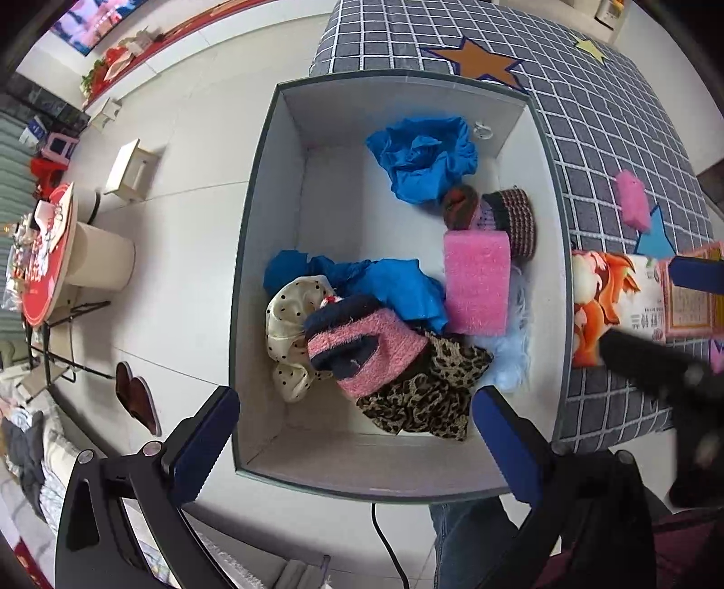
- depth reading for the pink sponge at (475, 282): 16 cm
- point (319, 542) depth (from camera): 79 cm
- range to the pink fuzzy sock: 16 cm
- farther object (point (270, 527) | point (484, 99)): point (270, 527)
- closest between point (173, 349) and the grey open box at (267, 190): the grey open box at (267, 190)
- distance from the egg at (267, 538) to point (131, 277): not in frame
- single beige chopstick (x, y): not visible
